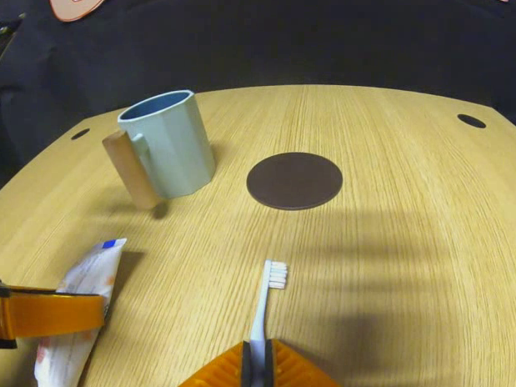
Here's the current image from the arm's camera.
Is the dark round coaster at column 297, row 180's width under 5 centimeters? No.
